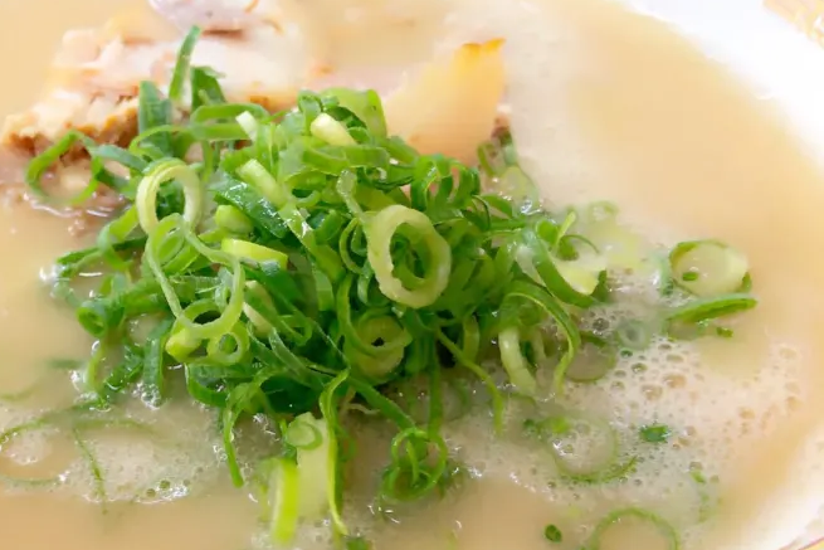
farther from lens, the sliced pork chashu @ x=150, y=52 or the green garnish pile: The sliced pork chashu.
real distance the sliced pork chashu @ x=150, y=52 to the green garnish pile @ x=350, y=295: 8 centimeters.
